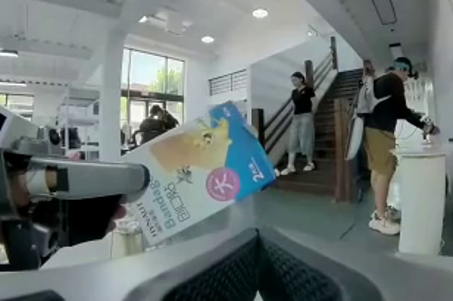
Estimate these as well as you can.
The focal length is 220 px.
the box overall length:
0.13 metres
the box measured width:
0.09 metres
